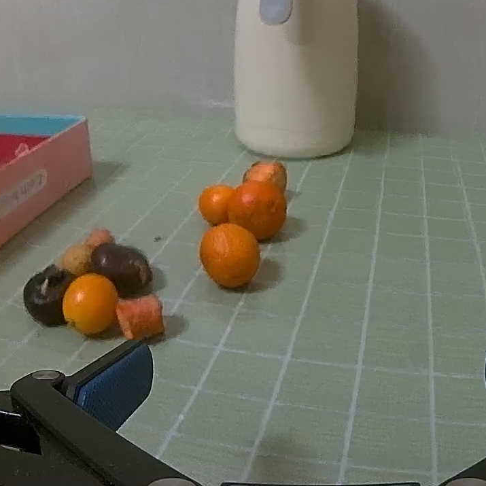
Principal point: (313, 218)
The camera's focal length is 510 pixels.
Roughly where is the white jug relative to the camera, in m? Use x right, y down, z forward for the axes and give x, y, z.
(-0.018, -0.174, 0.447)
